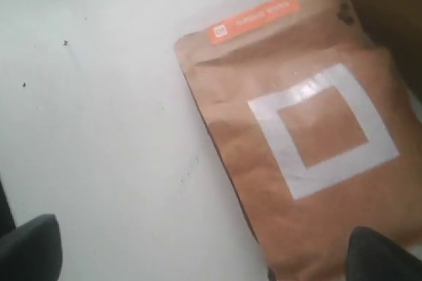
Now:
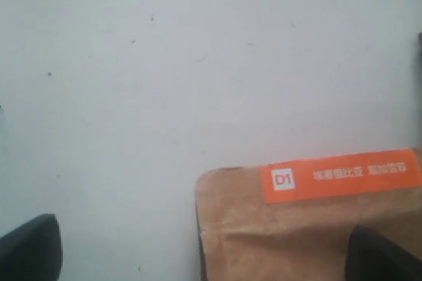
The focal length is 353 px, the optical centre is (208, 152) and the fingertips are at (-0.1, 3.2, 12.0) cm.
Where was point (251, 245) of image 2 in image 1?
[209, 66]
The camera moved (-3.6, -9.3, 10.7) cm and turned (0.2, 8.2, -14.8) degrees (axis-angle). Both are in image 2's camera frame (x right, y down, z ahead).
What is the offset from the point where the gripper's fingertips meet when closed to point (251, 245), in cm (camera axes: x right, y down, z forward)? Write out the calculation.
Match in image 1: (209, 66)
Lens distortion: small
Corrected for the turn = (209, 66) rotated by (-0.2, -8.2, 14.8) degrees = (181, 63)
Parallax in y = 63 - 245 = -182 px
Pixels from centre = 63 - 152 = -89 px
Depth = (focal length * move down - pixels from centre * move ahead) / parallax = (353 * (-9.3) - (-89) * 10.7) / (-182) = (-3282.9 - (-952.3)) / (-182) = -2330.6 / (-182) = 12.8 cm
Right of the camera = (x - centre x) * depth / focal length = (251 - 208) * 12.8 / 353 = 1.6 cm
Down from the camera = (y - centre y) * depth / focal length = (245 - 152) * 12.8 / 353 = 3.4 cm
From the fingertips = (right, down, depth) - fingertips = (1.6, 3.4, 12.8) - (-0.1, 3.2, 12.0) = (1.7, 0.2, 0.8) cm
Would closing now pinch that exact spot? maybe
